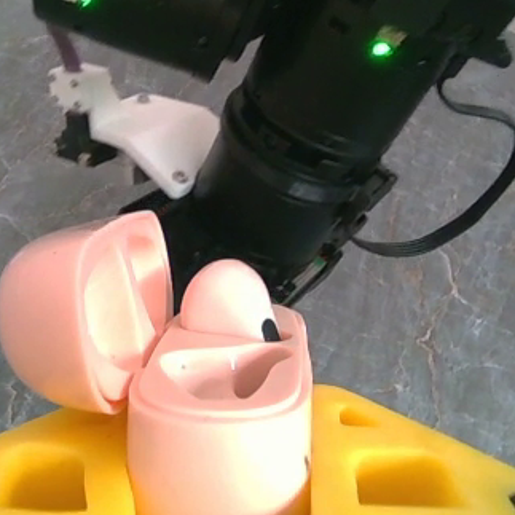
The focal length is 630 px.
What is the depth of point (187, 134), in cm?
27.0
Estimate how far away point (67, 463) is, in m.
0.070
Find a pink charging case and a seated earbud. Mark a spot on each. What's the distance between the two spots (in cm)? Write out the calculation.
Pink charging case: pixel (216, 442), depth ≈ 6.1 cm
Seated earbud: pixel (225, 294), depth ≈ 8.1 cm
Gap across the image ≈ 1.1 cm
Depth gap = 8.1 − 6.1 = 2.0 cm
Total distance = √(gap across the image² + depth gap²) = √(1.1² + 2.0²) = 2.3 cm
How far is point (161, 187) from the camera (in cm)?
24.9
